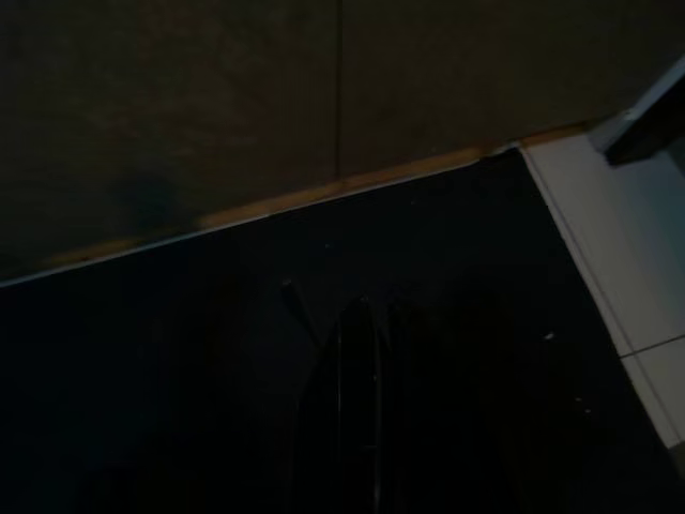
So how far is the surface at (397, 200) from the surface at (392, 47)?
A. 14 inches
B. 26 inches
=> A.
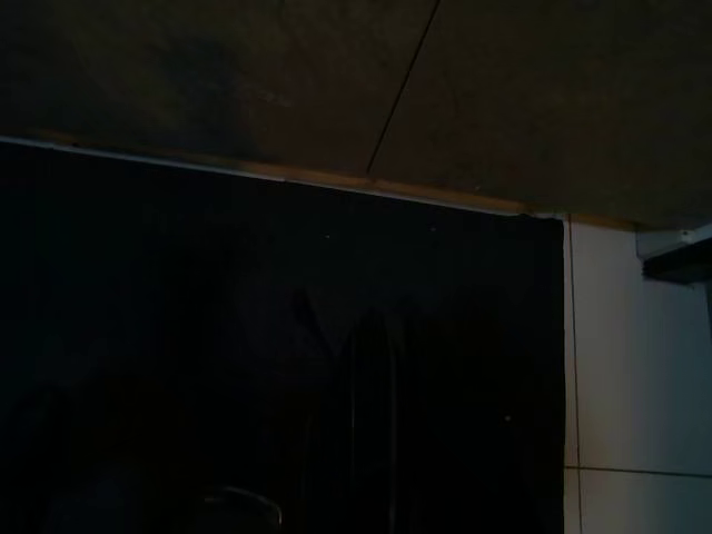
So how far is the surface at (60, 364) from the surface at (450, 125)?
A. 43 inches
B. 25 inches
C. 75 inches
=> B.
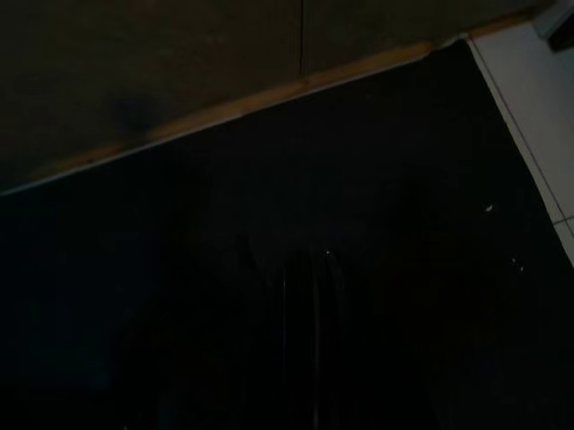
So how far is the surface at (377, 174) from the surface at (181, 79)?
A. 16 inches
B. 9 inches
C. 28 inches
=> A.
